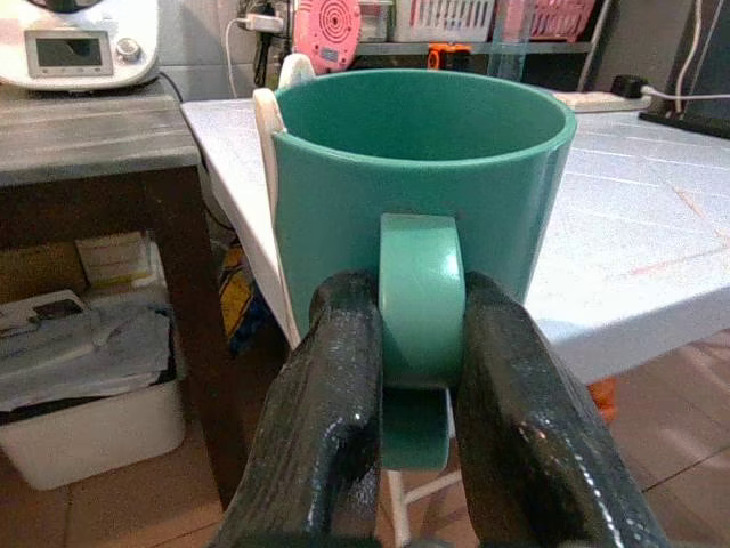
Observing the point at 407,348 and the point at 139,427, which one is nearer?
the point at 407,348

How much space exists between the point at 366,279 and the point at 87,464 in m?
1.143

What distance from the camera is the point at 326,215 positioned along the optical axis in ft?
0.325

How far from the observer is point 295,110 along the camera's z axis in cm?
13.8

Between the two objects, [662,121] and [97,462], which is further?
[97,462]

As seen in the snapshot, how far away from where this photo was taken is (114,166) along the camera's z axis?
499mm

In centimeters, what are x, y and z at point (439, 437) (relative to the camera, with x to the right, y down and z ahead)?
(1.4, 3.1, 8.7)

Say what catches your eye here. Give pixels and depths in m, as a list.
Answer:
- green mug (421, 183): 0.087 m

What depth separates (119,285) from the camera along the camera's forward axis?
1071 mm

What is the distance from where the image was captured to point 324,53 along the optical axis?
2.649ft

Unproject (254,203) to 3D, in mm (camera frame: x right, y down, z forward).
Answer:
(-91, -56, 389)

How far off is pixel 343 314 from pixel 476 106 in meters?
0.107

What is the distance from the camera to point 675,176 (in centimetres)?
51.6

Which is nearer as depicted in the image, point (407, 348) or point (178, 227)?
point (407, 348)

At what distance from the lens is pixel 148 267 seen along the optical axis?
112.2cm

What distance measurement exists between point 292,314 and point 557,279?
22.5 cm

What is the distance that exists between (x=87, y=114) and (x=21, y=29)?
253 millimetres

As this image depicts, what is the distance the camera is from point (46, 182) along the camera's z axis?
19.04 inches
